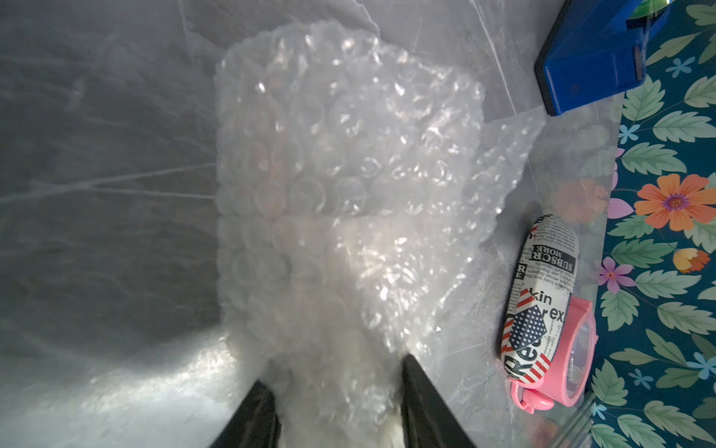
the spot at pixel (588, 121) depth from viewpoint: 311 millimetres.
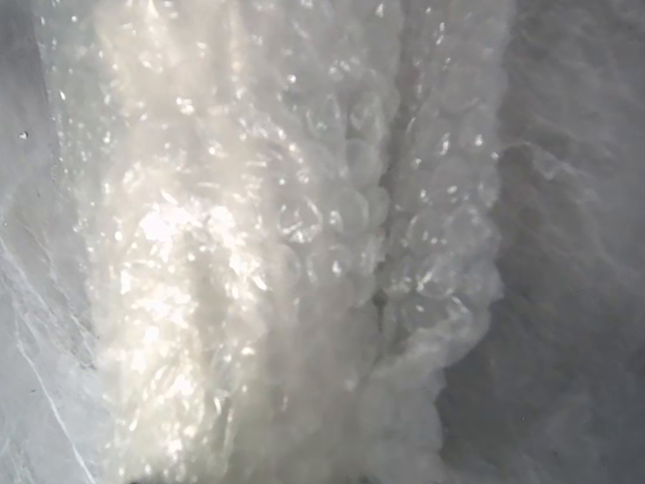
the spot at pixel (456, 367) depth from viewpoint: 120 millimetres.
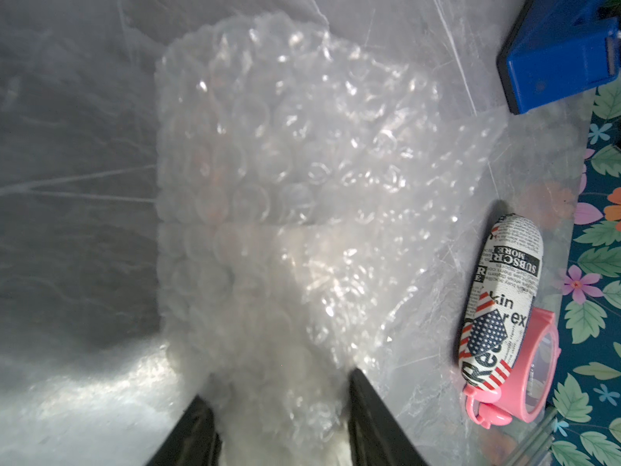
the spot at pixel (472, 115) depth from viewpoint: 220 millimetres.
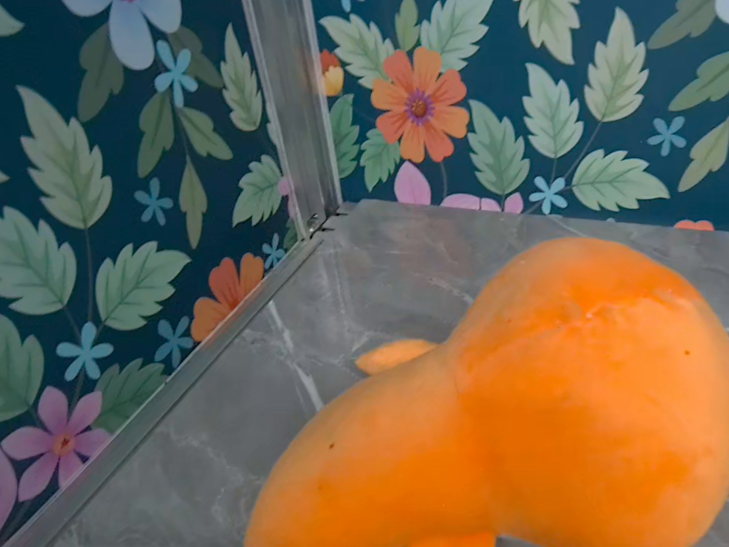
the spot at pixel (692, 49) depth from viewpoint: 361 millimetres.
